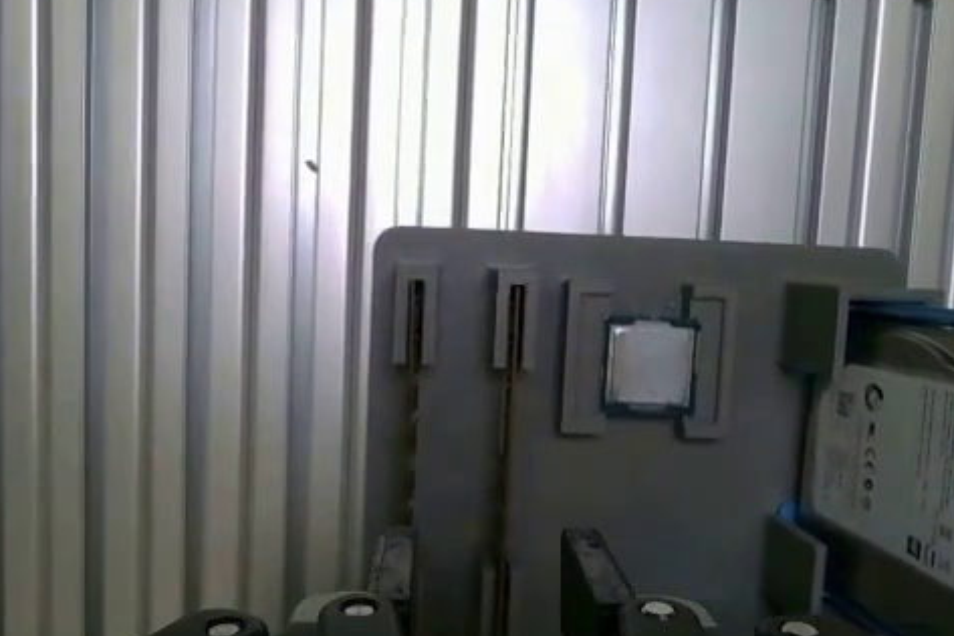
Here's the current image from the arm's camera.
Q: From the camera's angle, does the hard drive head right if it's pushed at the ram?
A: no
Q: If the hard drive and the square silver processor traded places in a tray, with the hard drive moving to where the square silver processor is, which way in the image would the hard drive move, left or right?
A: left
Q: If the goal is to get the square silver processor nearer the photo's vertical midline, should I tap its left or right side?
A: right
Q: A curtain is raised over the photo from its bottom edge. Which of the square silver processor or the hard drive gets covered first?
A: the hard drive
